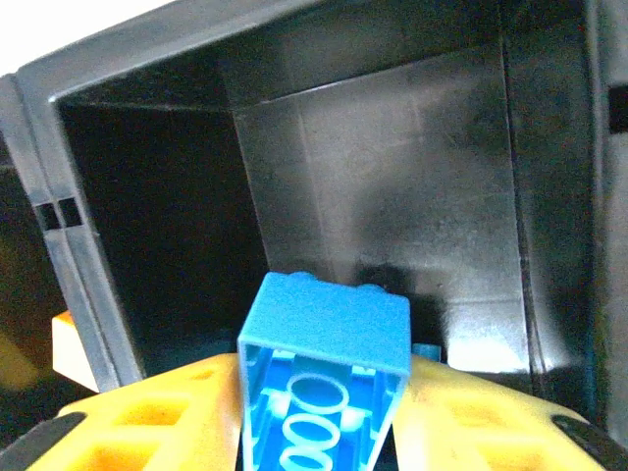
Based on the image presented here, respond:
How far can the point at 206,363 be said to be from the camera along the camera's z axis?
8.5cm

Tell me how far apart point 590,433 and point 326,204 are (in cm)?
10.9

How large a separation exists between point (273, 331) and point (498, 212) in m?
0.09

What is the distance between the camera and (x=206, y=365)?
84 millimetres

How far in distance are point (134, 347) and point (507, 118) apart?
13.1 centimetres

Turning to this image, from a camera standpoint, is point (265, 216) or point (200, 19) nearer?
point (200, 19)

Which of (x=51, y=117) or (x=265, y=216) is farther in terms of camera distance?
(x=265, y=216)

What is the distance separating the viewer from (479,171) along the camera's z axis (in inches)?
5.13

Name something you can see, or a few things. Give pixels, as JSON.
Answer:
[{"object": "blue lego", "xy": [326, 368]}]

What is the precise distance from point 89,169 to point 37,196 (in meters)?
0.02

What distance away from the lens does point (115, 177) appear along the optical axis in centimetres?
10.1

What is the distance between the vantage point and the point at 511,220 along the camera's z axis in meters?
0.13

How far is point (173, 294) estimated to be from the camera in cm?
11.5

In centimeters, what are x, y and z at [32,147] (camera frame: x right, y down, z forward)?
(-7.0, -2.2, 9.6)

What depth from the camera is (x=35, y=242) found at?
195 mm

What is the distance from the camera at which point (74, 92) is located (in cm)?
8.7

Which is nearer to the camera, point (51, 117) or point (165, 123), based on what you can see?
point (51, 117)

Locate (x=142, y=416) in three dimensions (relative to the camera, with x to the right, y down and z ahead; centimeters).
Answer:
(-3.2, 3.4, 7.2)
